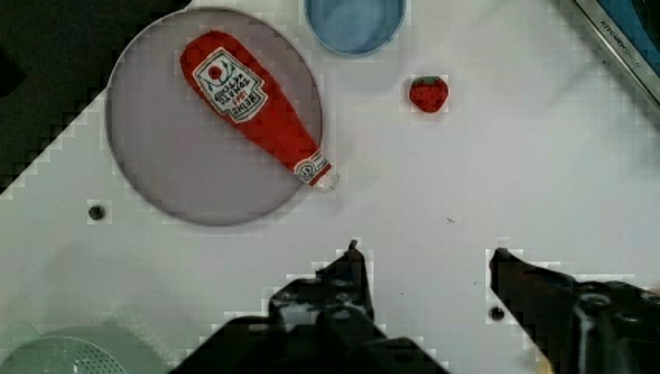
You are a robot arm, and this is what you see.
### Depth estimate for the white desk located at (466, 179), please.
About 556 mm.

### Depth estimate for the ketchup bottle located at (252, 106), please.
About 482 mm.

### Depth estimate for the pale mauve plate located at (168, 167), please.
About 531 mm.

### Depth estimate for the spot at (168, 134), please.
About 528 mm.

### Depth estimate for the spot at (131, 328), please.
About 540 mm.

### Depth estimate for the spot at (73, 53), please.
About 1127 mm.

